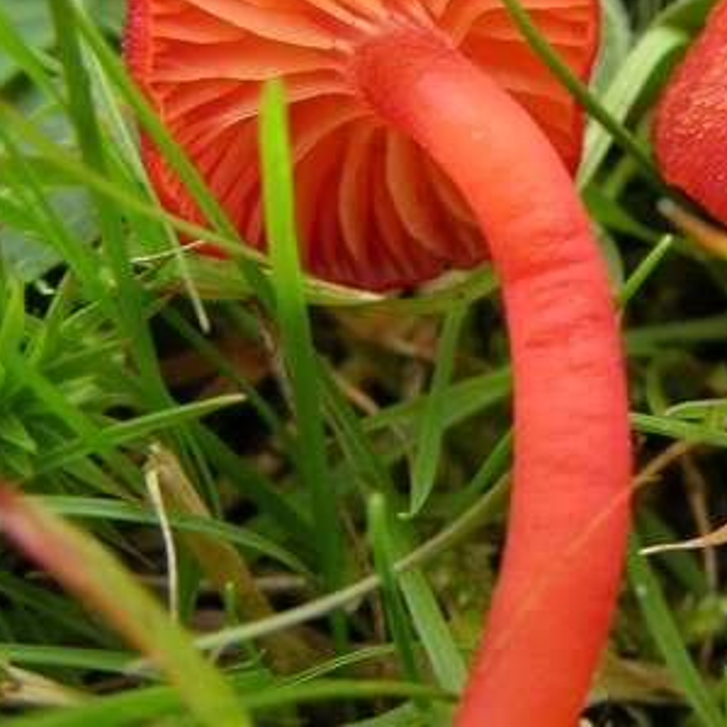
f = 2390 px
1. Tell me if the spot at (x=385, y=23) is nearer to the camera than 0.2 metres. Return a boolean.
True
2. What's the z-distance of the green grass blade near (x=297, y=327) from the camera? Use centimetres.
Roughly 12.5 centimetres
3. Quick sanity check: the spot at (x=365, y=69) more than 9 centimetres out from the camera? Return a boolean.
True
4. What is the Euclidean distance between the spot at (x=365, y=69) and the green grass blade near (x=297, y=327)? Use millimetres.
Roughly 18 millimetres
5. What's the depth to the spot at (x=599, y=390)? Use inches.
Roughly 4.8 inches
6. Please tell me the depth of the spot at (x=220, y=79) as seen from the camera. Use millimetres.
Roughly 137 millimetres
